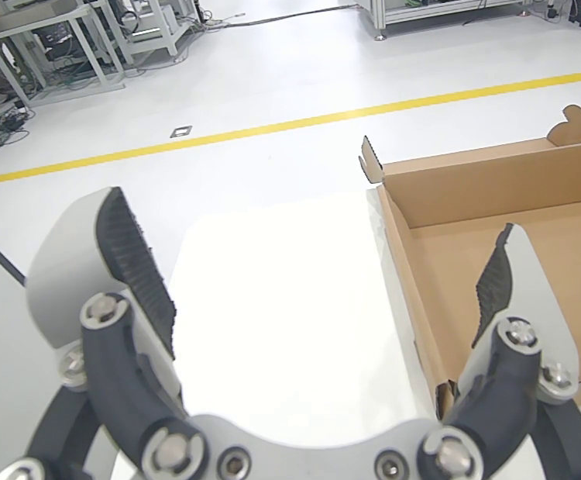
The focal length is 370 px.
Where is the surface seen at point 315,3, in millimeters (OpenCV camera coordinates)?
(262, -2523, 3717)

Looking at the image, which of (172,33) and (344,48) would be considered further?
(172,33)

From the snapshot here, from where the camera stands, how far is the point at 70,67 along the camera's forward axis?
11.789ft

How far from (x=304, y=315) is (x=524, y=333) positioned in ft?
0.98

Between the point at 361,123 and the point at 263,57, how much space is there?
1440 mm

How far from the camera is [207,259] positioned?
0.45 m

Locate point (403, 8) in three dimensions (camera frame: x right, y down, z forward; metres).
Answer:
(0.875, -1.797, 2.672)

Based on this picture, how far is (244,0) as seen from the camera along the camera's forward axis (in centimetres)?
426.2

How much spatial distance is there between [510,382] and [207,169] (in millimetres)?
1952

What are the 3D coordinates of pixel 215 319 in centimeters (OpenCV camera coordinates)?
(-7.5, 7.9, 38.2)

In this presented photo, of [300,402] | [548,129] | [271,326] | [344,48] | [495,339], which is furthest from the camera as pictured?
[344,48]

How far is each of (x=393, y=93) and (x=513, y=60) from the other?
0.81 metres

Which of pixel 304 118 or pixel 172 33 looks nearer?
pixel 304 118

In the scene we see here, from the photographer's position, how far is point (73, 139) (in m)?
2.55

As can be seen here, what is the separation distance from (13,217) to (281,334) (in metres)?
2.20

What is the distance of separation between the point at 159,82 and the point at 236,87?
2.747 feet

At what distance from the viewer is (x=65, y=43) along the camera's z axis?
3.41m

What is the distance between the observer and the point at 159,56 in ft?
11.48

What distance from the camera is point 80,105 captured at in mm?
2989

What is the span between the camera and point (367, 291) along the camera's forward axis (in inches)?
14.64

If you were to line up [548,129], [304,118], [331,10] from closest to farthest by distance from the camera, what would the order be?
1. [548,129]
2. [304,118]
3. [331,10]

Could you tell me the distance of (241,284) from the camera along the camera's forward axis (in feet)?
1.34

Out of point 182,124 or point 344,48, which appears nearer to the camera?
point 182,124
